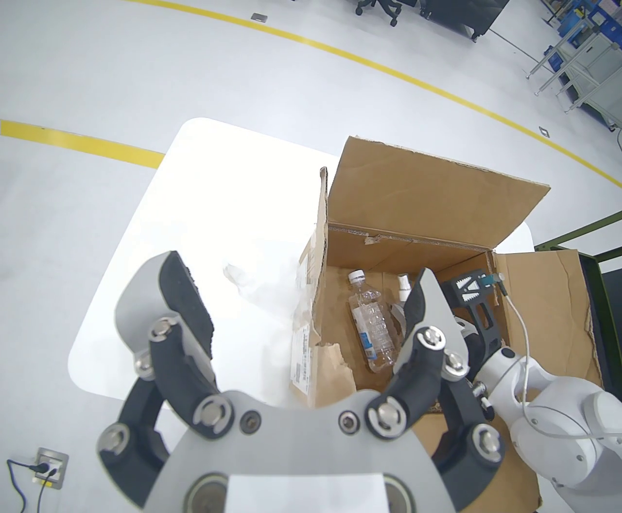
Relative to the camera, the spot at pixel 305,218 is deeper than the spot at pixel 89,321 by 14.8 centimeters.
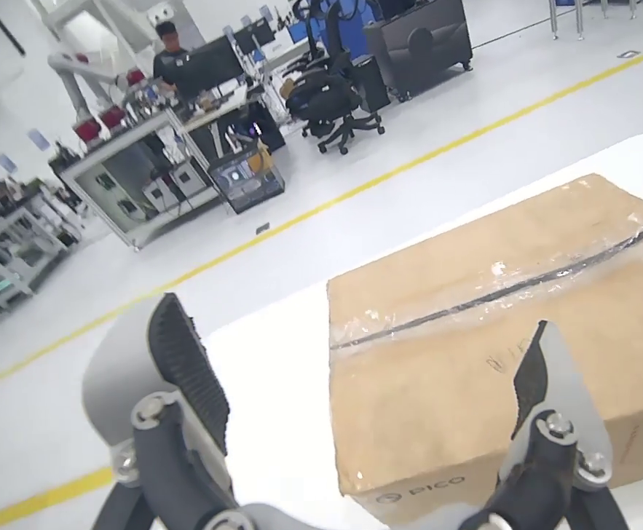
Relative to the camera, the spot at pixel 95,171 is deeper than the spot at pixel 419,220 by 148.8 centimeters.
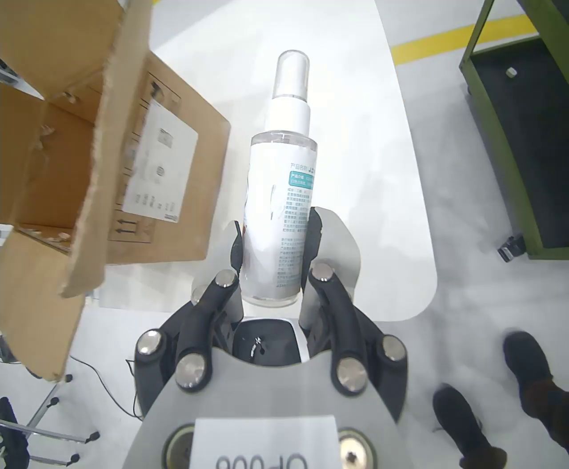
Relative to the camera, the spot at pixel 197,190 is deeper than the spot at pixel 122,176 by 9.9 centimeters.
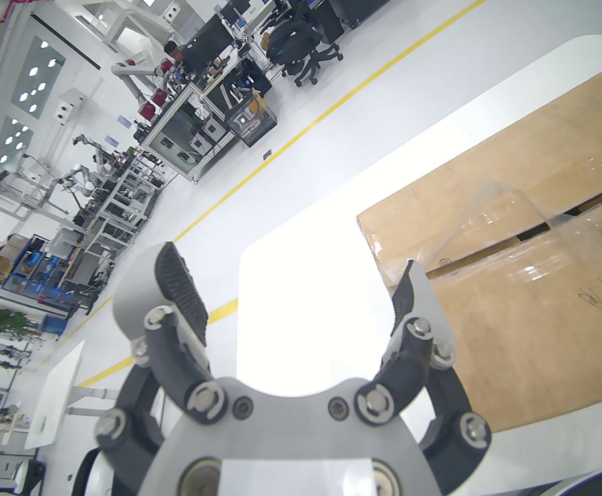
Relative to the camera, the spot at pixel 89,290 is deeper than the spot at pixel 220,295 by 230.7 centimeters.
